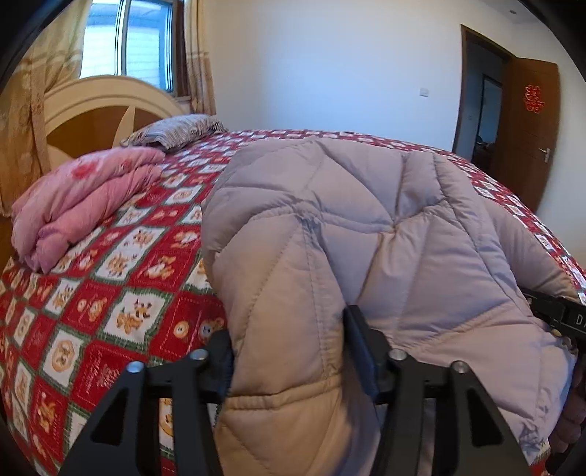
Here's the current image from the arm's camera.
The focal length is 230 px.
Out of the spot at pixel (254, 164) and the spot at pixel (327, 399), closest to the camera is the spot at pixel (327, 399).
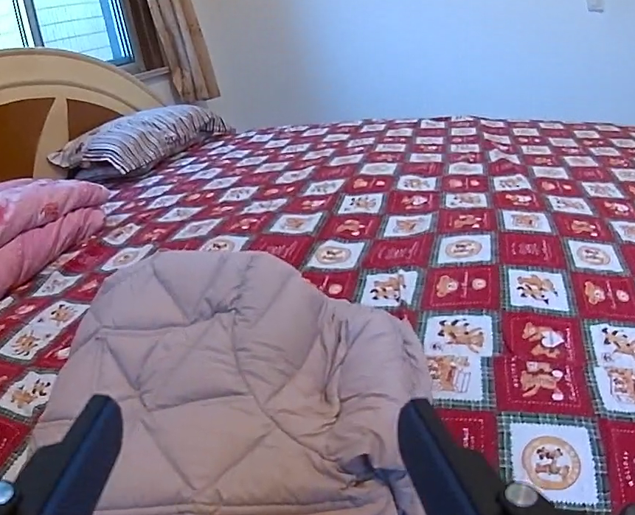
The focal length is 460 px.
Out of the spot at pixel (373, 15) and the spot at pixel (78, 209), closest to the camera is the spot at pixel (78, 209).
